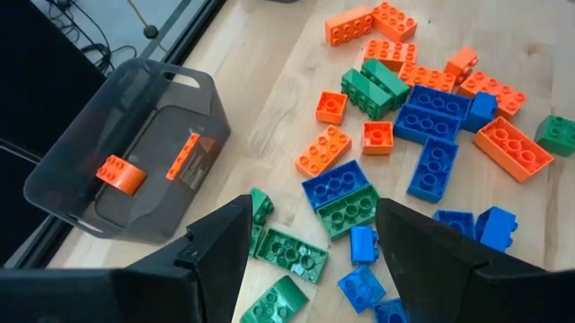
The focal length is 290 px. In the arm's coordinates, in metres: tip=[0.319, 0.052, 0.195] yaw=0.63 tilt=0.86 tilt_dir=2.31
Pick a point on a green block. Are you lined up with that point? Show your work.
Green block: pixel (350, 211)
Where the gripper would land, going straight down: (328, 283)
Offset right in the image ≈ 0.027 m
Offset up in the image ≈ 0.068 m
Image right, in the arm's axes = (cos(yaw), sin(yaw)) = (cos(0.63), sin(0.63)) = (0.808, 0.589)
Image up, in the arm's axes = (-sin(yaw), cos(yaw)) = (-0.589, 0.808)
Move = offset right × image right + offset up × image up = 0.027 × (0.808, 0.589) + 0.068 × (-0.589, 0.808) = (-0.018, 0.071) m
New position = tip + move = (0.319, 0.052) + (-0.018, 0.071) = (0.301, 0.123) m
Length of the move = √((-0.018)² + 0.071²) = 0.073 m
Lined up (within 0.02 m)? 0.073 ≥ 0.02, so no
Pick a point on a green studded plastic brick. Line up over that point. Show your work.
Green studded plastic brick: pixel (284, 250)
Where the gripper would land, going straight down: (328, 283)
Offset right in the image ≈ -0.043 m
Offset up in the image ≈ 0.030 m
Image right, in the arm's axes = (cos(yaw), sin(yaw)) = (cos(0.63), sin(0.63)) = (0.808, 0.589)
Image up, in the arm's axes = (-sin(yaw), cos(yaw)) = (-0.589, 0.808)
Move = offset right × image right + offset up × image up = -0.043 × (0.808, 0.589) + 0.030 × (-0.589, 0.808) = (-0.052, -0.001) m
New position = tip + move = (0.319, 0.052) + (-0.052, -0.001) = (0.267, 0.051) m
Length of the move = √((-0.052)² + (-0.001)²) = 0.052 m
Lined up before moving (within 0.02 m)? 0.052 ≥ 0.02, so no
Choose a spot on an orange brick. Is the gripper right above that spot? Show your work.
Orange brick: pixel (504, 143)
Where the gripper would land, going straight down: (328, 283)
Offset right in the image ≈ 0.194 m
Offset up in the image ≈ 0.130 m
Image right, in the arm's axes = (cos(yaw), sin(yaw)) = (cos(0.63), sin(0.63)) = (0.808, 0.589)
Image up, in the arm's axes = (-sin(yaw), cos(yaw)) = (-0.589, 0.808)
Move = offset right × image right + offset up × image up = 0.194 × (0.808, 0.589) + 0.130 × (-0.589, 0.808) = (0.080, 0.219) m
New position = tip + move = (0.319, 0.052) + (0.080, 0.219) = (0.399, 0.271) m
Length of the move = √(0.080² + 0.219²) = 0.233 m
Lined up (within 0.02 m)? 0.233 ≥ 0.02, so no
